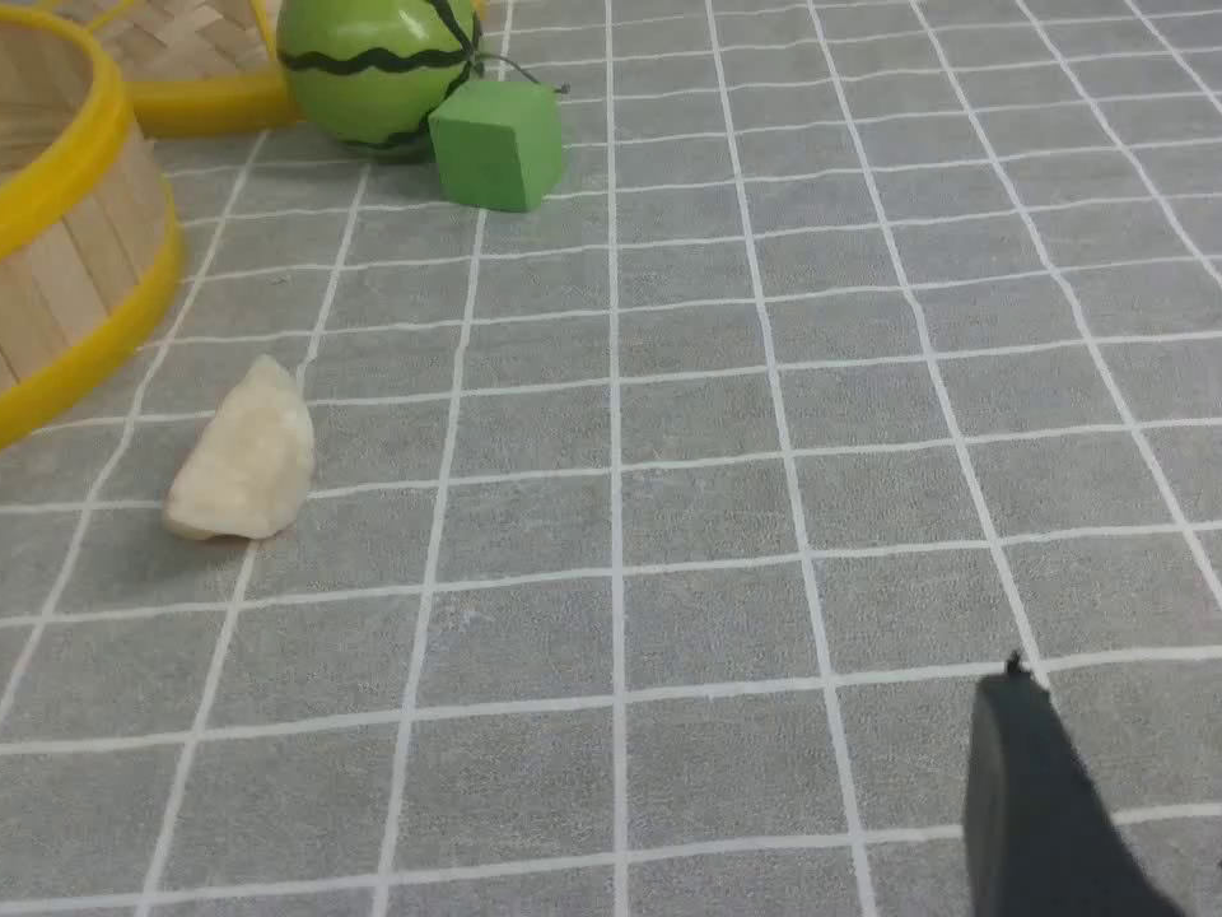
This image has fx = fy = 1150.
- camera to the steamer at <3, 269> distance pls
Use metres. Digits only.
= 0.329
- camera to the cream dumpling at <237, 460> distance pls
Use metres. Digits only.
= 0.307
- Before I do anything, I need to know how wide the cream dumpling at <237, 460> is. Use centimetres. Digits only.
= 3.2
